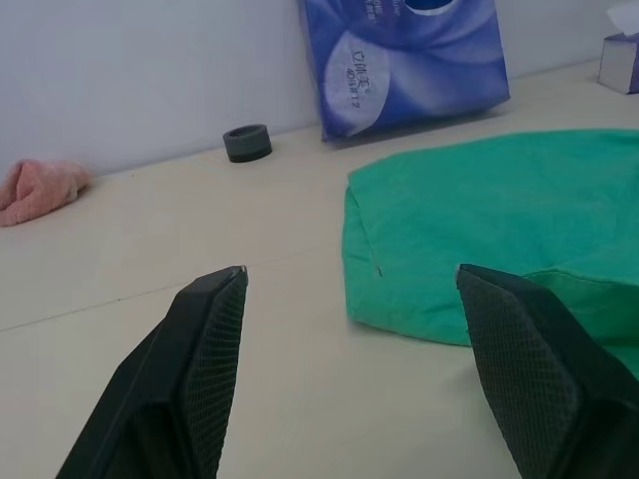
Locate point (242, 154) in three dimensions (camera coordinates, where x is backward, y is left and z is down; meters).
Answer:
(-0.554, 0.104, -0.116)

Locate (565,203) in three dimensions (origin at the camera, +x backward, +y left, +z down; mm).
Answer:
(-287, -175, -26)

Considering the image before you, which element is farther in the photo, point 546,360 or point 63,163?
point 63,163

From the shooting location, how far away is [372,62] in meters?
0.501

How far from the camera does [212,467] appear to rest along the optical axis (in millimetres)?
73

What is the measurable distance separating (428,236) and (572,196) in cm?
11.3

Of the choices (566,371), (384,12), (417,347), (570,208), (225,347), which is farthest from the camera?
(384,12)

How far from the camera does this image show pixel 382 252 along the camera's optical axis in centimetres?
27.8

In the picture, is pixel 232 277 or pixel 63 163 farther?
pixel 63 163

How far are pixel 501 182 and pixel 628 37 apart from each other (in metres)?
0.355

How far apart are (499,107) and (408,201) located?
32.4cm

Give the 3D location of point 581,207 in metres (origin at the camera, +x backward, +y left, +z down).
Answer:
(-0.279, -0.181, -0.022)

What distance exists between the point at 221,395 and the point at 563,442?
0.193 feet

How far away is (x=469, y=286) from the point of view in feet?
0.320

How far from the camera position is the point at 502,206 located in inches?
11.88

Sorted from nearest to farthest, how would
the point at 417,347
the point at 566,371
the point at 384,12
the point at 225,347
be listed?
the point at 566,371 < the point at 225,347 < the point at 417,347 < the point at 384,12

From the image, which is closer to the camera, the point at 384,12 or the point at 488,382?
the point at 488,382

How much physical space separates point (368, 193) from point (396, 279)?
13.8cm

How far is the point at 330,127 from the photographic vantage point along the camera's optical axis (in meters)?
0.510

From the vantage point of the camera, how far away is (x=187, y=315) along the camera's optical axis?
0.074 meters

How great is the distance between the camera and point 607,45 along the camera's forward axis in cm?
54.8

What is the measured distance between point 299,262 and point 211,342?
221 millimetres

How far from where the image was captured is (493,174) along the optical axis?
35.3cm
